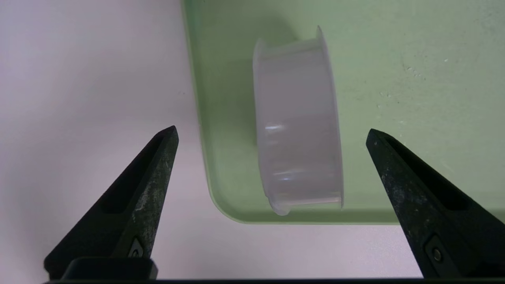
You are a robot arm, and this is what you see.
From this photo, how wide is the round white case?
0.034m

Longest side of the round white case — how long?
0.078m

Distance of the round white case from the lens?
0.106m

